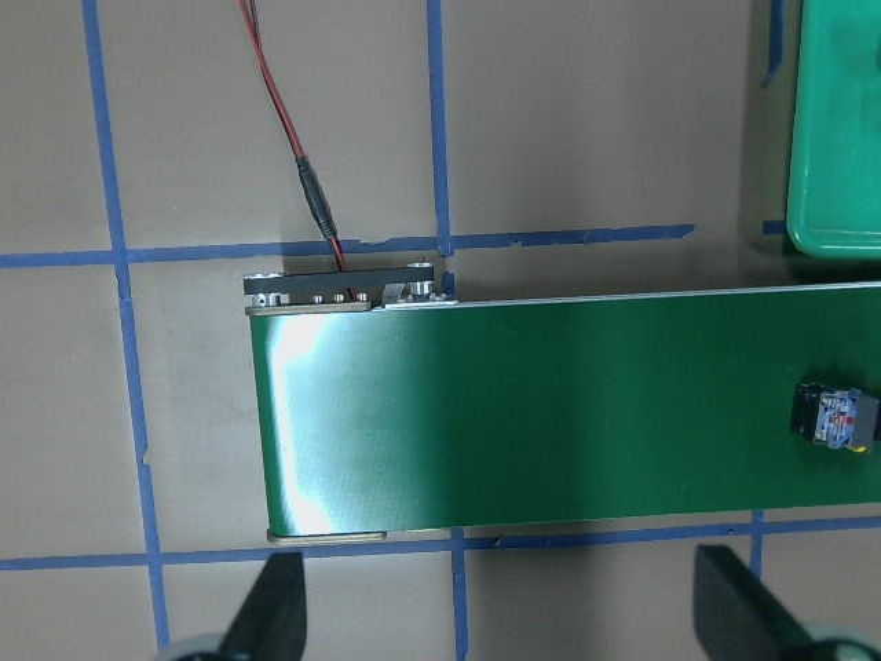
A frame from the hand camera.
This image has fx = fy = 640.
How far do the arm's fingertips sit from the green tray at (833, 212)? Tell me briefly.
About 0.441 m.

